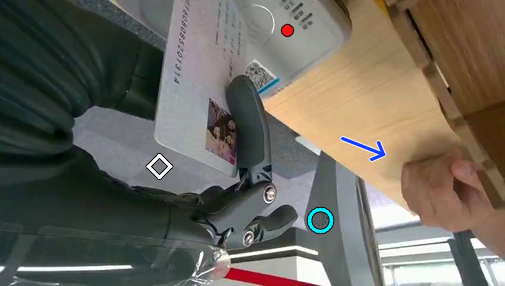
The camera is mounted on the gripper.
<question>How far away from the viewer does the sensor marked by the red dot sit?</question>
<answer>Roughly 0.5 feet from the viewpoint.</answer>
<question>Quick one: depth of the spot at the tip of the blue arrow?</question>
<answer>It's about 1.0 feet away.</answer>
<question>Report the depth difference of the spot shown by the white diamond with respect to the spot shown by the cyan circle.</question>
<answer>by 2.9 feet</answer>
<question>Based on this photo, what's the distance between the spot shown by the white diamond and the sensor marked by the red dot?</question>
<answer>Just about 7.0 feet.</answer>
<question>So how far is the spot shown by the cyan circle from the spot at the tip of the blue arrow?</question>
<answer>That's roughly 3.3 feet.</answer>
